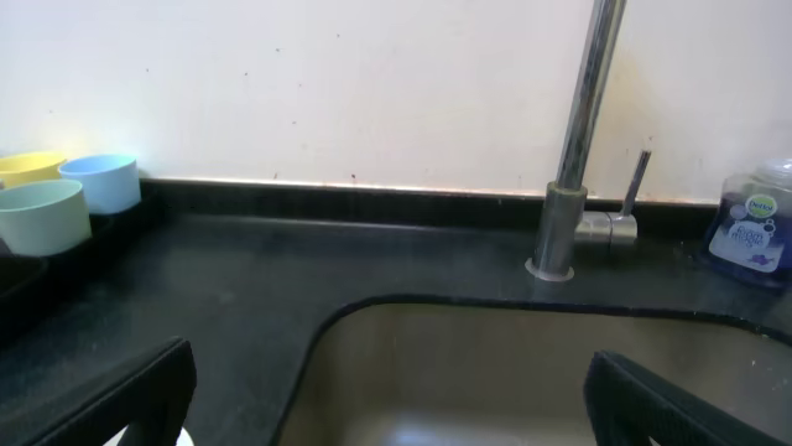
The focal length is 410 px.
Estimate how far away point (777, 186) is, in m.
0.380
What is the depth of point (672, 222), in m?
0.461
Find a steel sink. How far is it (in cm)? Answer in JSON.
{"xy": [496, 359], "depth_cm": 31.6}
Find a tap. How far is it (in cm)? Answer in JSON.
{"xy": [582, 136], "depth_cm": 35.2}
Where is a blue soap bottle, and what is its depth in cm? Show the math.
Position in the image: (753, 223)
Edge pixels: (747, 172), (747, 281)
Span in the image = 281 - 172 = 109 px
Real span ≈ 10.9 cm
Depth = focal length × real span / span in the image = 410 × 10.9 / 109 = 41.0 cm
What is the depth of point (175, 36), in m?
0.444
